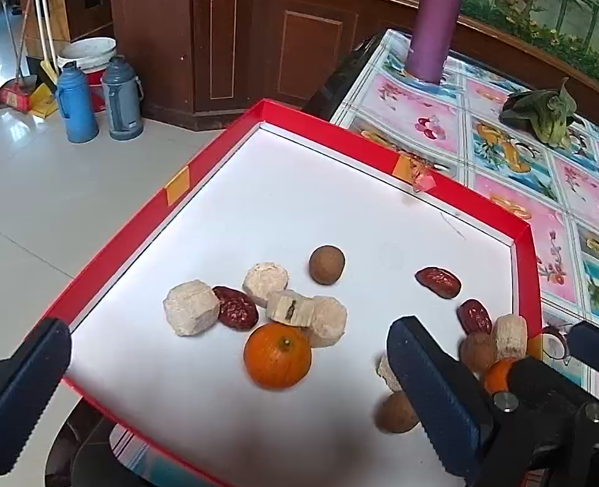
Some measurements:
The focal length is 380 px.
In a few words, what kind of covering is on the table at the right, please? A colorful patterned tablecloth
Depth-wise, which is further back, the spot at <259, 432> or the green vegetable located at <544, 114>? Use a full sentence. For the spot at <259, 432> versus the green vegetable located at <544, 114>, the deeper object is the green vegetable located at <544, 114>.
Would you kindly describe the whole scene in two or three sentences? A shallow white tray with a red rim holds orange fruits, wrinkled dark red dates, round brown items and pale, chunky pieces, with dark gripper parts reaching in from the edges. To the right is a table with a colorful patterned cover, on which a purple cylindrical object and a green leafy item rest. In the background, two blue-toned flasks and a bucket stand on a light tiled floor near brown cabinetry.
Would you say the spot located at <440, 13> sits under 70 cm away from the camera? yep
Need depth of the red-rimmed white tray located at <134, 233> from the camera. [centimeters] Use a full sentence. Seen from the camera, the red-rimmed white tray located at <134, 233> lies at a depth of 19.9 cm.
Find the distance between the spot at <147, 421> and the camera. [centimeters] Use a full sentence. The image puts the spot at <147, 421> at a depth of 15.6 cm.
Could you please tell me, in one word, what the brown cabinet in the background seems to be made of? Wood
